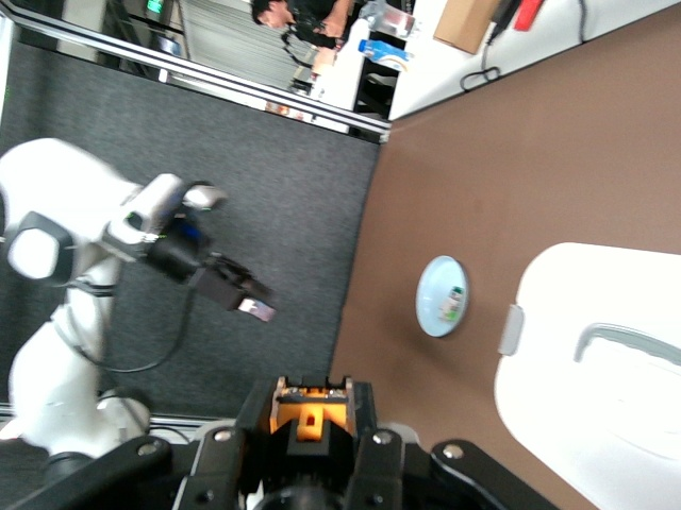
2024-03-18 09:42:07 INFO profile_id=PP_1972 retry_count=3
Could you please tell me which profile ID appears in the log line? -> PP_1972
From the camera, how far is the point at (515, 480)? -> about 9.8 centimetres
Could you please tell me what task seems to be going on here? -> Robotic tabletop manipulation
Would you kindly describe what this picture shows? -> A wrist camera view shows a black and orange gripper above a brown table with a small light blue dish holding a little item and a white container with a grey handle, while a white robot arm stands to the left and a person is visible in the background.
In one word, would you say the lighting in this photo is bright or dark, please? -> Bright
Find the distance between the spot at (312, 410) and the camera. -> about 13.2 centimetres
